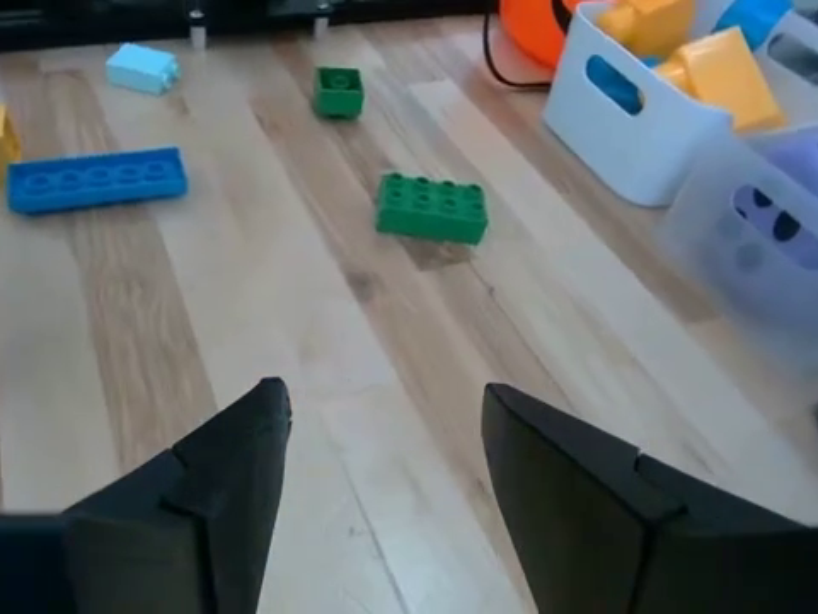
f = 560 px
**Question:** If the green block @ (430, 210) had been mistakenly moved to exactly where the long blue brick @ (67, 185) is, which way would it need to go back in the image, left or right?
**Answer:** right

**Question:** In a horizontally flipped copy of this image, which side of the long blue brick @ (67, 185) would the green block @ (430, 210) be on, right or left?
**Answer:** left

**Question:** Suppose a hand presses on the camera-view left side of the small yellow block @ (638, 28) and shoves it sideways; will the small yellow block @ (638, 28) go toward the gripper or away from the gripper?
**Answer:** away from the gripper

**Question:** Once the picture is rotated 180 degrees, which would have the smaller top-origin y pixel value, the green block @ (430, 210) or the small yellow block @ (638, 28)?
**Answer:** the green block

